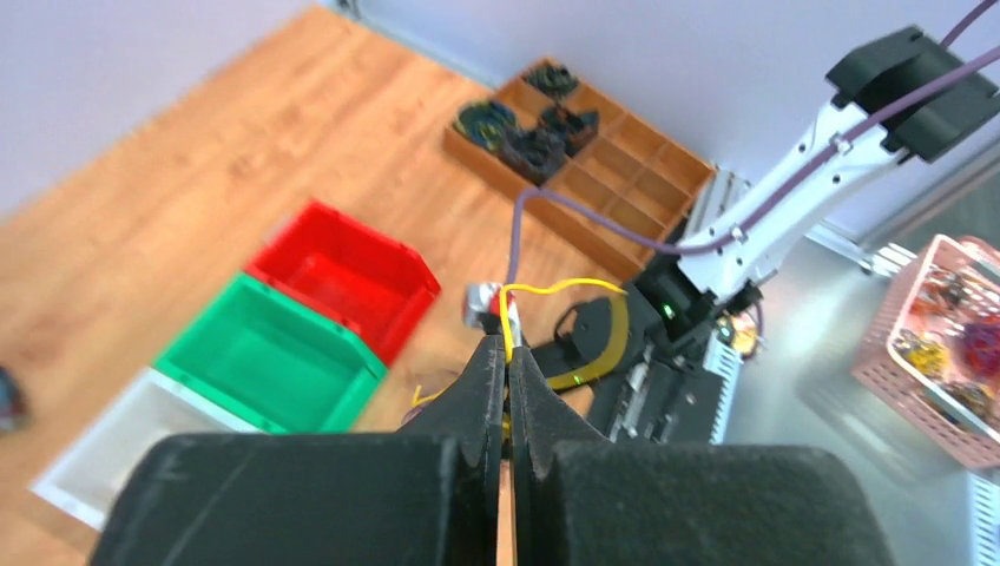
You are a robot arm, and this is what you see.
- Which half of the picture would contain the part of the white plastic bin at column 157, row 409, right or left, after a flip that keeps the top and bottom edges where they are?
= right
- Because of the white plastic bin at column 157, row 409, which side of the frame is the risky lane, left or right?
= left
